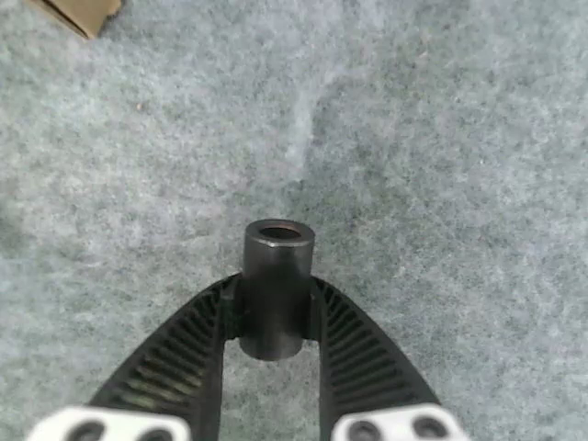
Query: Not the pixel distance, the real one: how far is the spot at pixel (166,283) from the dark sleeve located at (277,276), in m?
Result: Just about 0.049 m.
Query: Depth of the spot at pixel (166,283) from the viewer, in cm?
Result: Around 14.0 cm.
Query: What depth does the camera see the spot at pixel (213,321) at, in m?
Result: The spot at pixel (213,321) sits about 0.107 m away.
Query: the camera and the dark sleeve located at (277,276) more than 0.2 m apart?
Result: no
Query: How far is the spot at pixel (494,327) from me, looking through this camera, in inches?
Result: The depth is 5.9 in.
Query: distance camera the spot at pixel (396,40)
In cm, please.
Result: Depth: 14.0 cm.
